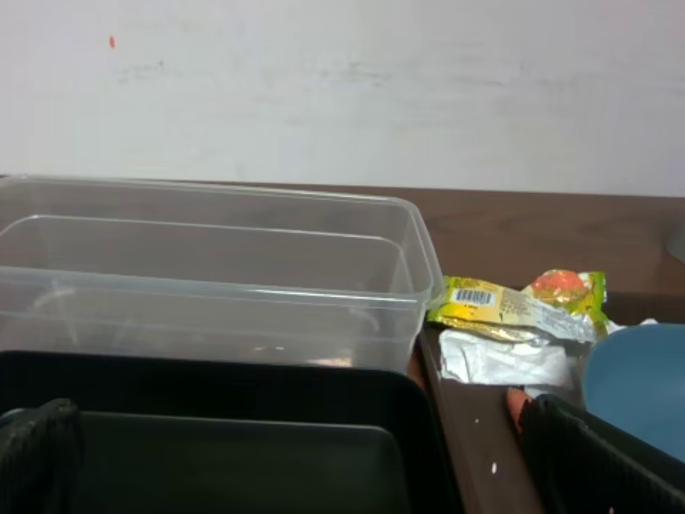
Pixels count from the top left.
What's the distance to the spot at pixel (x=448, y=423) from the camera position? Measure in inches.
Approximately 11.6 in.
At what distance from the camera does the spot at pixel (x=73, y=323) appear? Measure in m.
Somewhere near 0.254 m.
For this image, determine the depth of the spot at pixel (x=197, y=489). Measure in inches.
Roughly 9.4 in.
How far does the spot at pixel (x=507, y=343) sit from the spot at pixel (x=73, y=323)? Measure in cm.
Straight line: 28.8 cm.
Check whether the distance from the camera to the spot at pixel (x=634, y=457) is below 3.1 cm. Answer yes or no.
No
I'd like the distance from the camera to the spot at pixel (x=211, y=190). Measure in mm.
Approximately 347 mm.
